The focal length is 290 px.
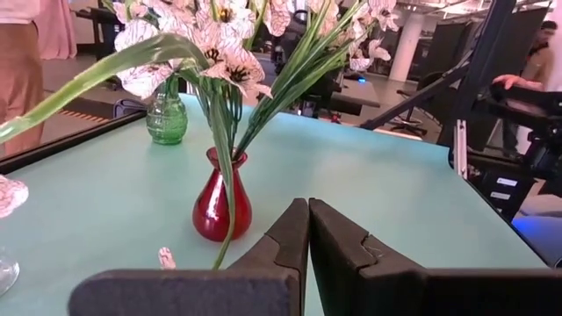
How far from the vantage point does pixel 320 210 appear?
0.305 feet

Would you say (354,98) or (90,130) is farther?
(354,98)

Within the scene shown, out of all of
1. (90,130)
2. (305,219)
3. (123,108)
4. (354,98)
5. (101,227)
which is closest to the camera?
(305,219)

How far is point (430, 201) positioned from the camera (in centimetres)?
48.9

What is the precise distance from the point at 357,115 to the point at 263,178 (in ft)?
2.08

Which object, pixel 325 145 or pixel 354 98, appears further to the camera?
pixel 354 98

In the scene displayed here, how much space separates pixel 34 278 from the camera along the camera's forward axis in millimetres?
251

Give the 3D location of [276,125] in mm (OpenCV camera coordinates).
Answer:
(-19, -90, 735)

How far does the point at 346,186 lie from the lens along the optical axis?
1.618ft

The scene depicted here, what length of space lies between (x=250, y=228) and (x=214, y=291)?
0.33m

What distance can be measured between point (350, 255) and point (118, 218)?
35.1cm

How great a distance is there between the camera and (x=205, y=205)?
32.0 cm

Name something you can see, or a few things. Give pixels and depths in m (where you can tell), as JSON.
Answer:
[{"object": "red vase", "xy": [221, 201], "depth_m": 0.314}, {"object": "small loose petal", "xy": [165, 257]}]

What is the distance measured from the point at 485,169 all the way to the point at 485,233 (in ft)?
1.27

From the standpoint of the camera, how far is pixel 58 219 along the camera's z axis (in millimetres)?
320

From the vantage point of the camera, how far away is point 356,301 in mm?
57

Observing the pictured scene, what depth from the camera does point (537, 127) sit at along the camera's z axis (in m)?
0.70

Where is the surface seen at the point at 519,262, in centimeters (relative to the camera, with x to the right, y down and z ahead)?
(30.9, 13.4, 36.8)
